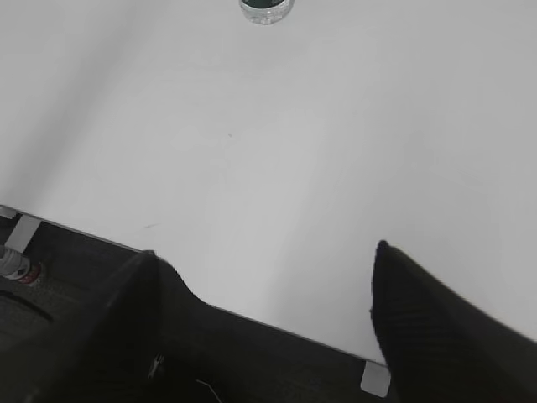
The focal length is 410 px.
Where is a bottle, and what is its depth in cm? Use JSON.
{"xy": [263, 13], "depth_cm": 47.1}
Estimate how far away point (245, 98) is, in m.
0.44
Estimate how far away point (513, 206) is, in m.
0.37
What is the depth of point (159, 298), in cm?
11.6
